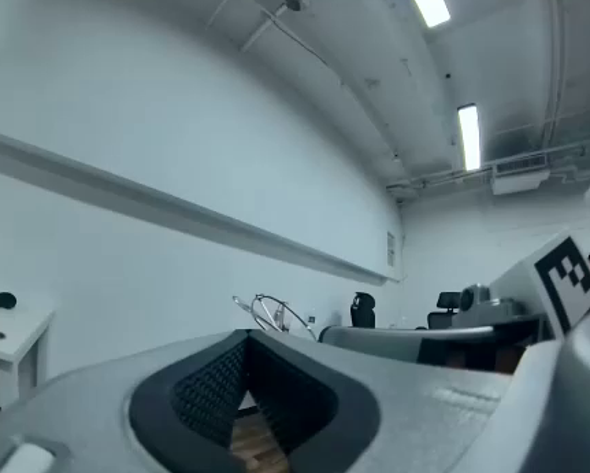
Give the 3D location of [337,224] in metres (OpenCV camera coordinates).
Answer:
(0.448, -0.128, 2.193)

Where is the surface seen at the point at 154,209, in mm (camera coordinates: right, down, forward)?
(-805, -158, 1006)

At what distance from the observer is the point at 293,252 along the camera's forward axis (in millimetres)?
1864

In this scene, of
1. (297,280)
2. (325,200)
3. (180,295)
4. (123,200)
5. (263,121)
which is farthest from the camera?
(325,200)

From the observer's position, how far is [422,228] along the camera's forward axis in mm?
3979

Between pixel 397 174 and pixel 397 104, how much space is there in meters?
1.341

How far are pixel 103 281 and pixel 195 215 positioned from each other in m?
0.664

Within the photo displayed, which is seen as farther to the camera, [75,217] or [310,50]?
[310,50]

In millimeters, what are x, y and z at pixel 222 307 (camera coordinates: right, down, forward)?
(-473, 485, 1285)

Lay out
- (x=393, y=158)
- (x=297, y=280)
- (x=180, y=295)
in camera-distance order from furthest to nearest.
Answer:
(x=393, y=158) → (x=297, y=280) → (x=180, y=295)

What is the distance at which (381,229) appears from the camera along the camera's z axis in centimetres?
321.8

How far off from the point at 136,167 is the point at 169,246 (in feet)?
1.581

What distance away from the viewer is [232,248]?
1390mm

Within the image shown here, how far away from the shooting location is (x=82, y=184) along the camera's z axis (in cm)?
70.8

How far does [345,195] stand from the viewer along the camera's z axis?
7.939 feet

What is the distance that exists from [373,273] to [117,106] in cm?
327.7

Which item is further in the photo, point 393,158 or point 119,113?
point 393,158

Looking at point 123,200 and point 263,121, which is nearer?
point 123,200

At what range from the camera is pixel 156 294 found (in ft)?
3.203

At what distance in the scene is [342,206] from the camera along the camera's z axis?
2333 mm

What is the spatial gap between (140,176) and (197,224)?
0.469 m

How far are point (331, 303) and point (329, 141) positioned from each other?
1833 mm

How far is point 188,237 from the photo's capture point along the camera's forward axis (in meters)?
1.155
